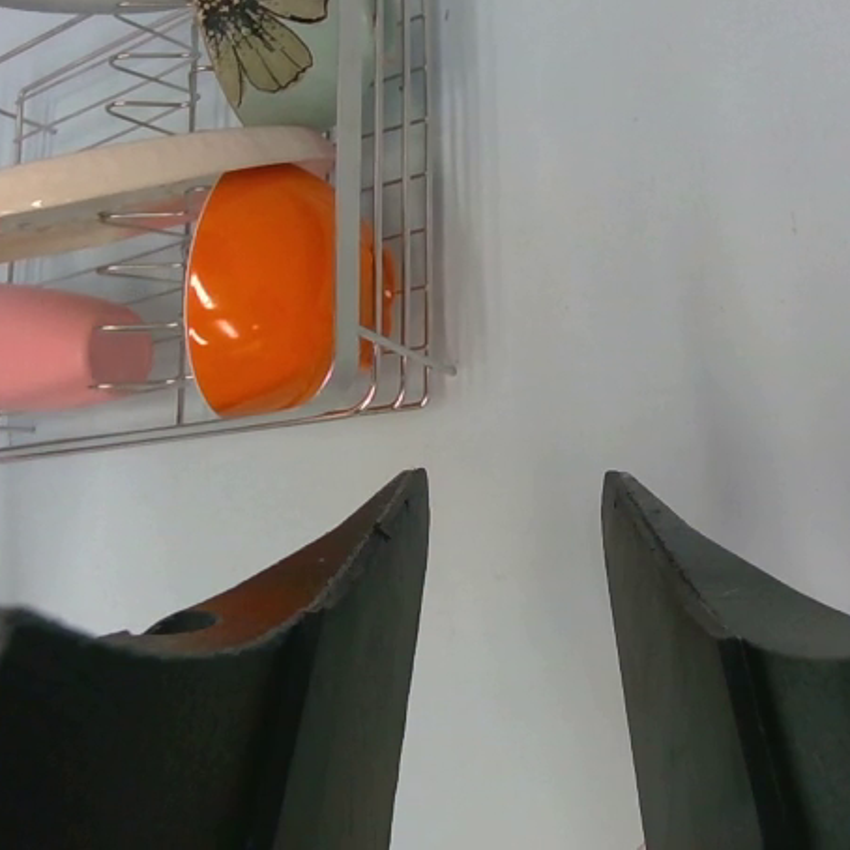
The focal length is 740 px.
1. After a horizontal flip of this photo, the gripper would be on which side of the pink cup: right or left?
left
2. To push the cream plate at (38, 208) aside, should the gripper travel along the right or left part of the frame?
left
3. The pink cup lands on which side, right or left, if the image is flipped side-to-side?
right
